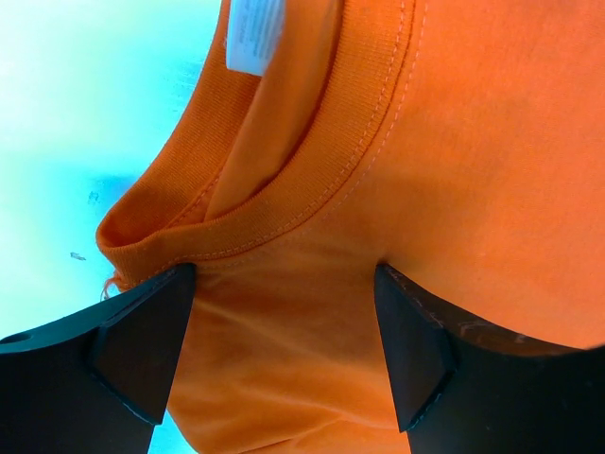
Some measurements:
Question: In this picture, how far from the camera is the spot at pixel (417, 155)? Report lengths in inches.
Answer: 4.7 inches

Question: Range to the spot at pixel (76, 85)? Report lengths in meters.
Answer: 0.115 meters

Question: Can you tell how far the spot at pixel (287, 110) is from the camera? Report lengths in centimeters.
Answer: 11.2 centimeters

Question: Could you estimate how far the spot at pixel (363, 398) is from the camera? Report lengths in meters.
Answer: 0.172 meters

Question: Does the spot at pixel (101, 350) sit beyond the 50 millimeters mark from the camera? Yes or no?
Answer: yes

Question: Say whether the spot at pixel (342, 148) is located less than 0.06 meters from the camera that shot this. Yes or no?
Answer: no

